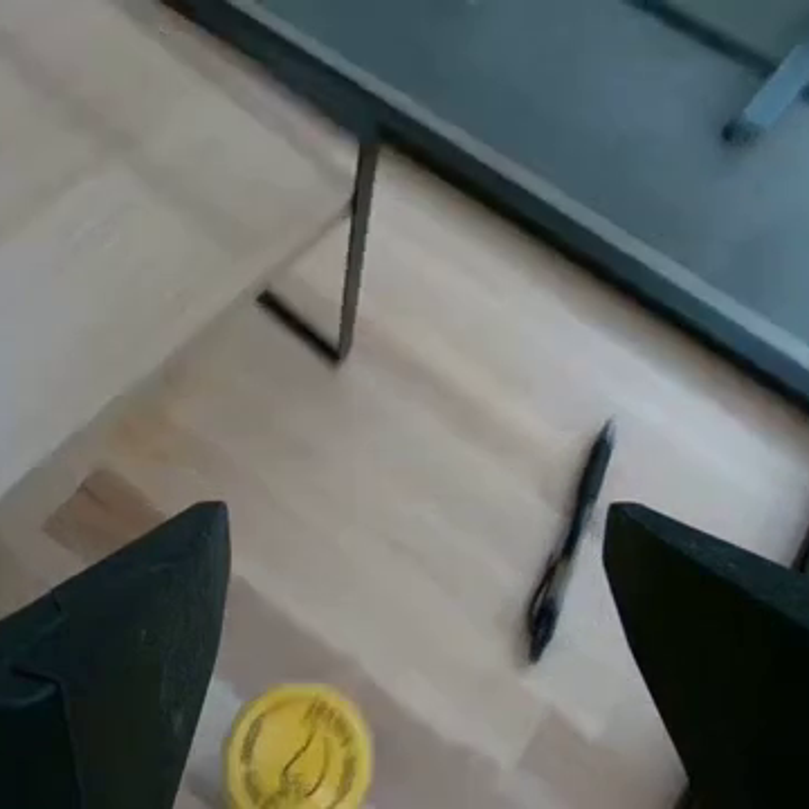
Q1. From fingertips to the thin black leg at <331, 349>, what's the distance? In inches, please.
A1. 12.4 inches

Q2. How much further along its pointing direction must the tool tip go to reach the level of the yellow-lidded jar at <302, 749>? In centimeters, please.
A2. 8.7 centimeters

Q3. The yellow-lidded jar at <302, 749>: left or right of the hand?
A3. left

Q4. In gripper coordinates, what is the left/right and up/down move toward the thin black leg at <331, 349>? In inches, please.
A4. left by 1.0 inches, down by 2.4 inches

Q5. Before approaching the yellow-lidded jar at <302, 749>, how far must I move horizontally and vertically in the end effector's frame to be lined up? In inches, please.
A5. left by 1.1 inches, down by 5.2 inches

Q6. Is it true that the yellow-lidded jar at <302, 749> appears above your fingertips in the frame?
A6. no

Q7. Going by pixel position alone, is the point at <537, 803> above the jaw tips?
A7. no

